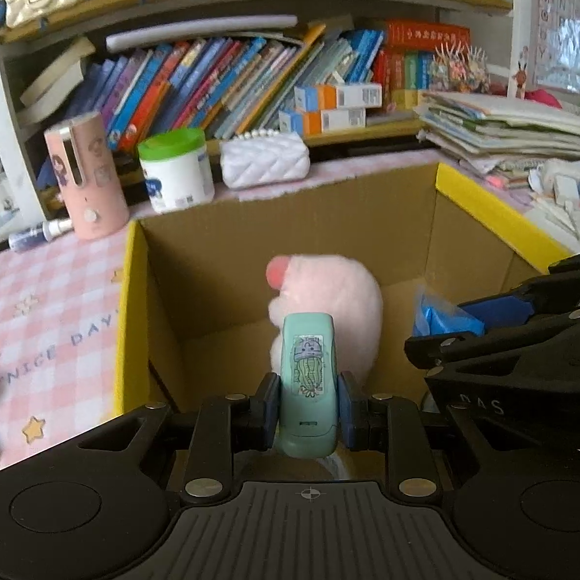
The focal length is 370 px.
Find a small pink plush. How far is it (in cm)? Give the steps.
Location: (333, 285)
Edges: (270, 261), (379, 338)
Apparent size = sqrt((379 - 270)^2 + (338 - 261)^2) = 133 px
Real size: about 8.7 cm
Distance from the camera = focal length * real size / apparent size = 370 * 8.7 / 133 = 24.2 cm
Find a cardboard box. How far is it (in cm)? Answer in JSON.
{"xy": [353, 95], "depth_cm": 56.9}
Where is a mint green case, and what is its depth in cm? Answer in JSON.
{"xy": [309, 399], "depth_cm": 13.6}
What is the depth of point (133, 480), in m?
0.058
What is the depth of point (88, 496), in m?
0.050
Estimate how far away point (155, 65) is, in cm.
46.6
